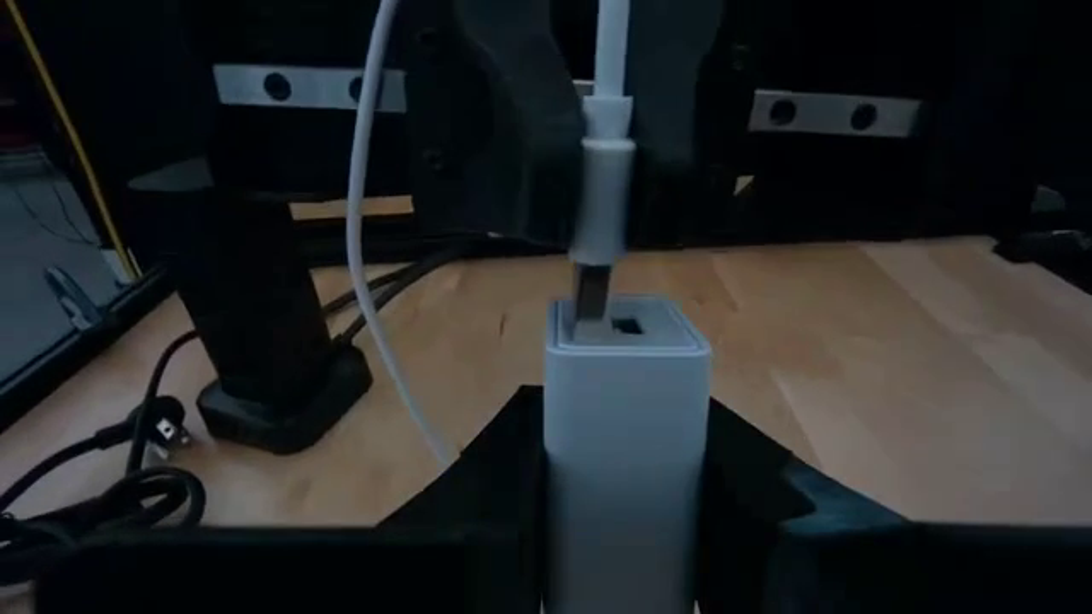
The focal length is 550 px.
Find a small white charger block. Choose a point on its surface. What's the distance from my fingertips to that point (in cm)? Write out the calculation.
Where the fingertips would meet: pixel (601, 409), depth ≈ 11.0 cm
Small white charger block: pixel (627, 369), depth ≈ 7.5 cm
Ahead = object depth − fingertip depth = 7.5 − 11.0 = -3.5 cm
Right of the fingertips ≈ 0.0 cm
Down from the fingertips ≈ -1.1 cm
Total distance = √(ahead² + right² + down²) = √((-3.5)² + 0.0² + (-1.1)²) = 3.7 cm
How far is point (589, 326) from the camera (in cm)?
8.3
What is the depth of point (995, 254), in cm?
44.0
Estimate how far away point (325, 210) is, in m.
0.57
